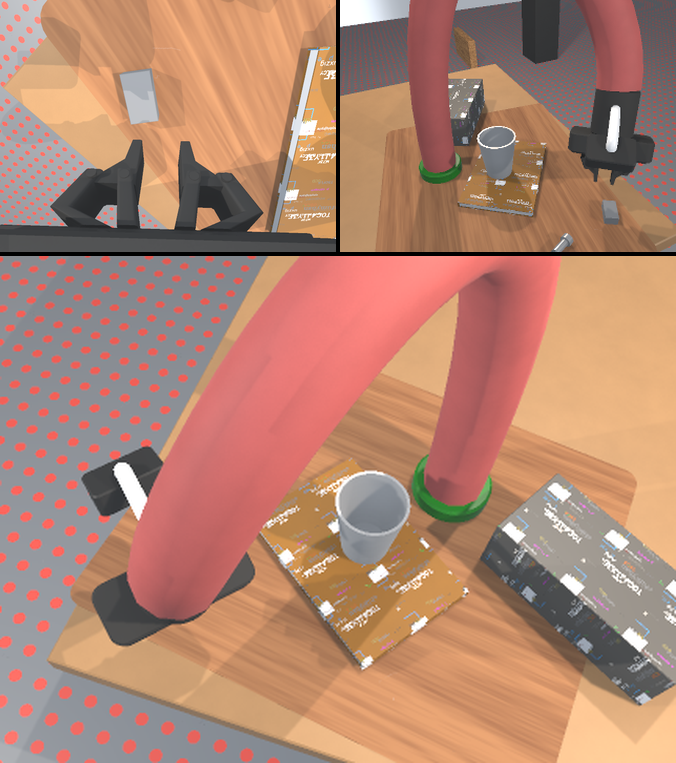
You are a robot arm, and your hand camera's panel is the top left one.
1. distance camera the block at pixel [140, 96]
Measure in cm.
I'd estimate 14.0 cm.
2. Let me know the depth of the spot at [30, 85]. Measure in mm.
Estimated at 153 mm.
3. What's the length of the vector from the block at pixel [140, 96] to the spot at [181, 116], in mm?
About 43 mm apart.
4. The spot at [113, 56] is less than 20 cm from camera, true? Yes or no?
yes
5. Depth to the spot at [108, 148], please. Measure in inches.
It's about 6.9 in away.
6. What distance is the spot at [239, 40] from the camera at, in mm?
Depth: 141 mm.
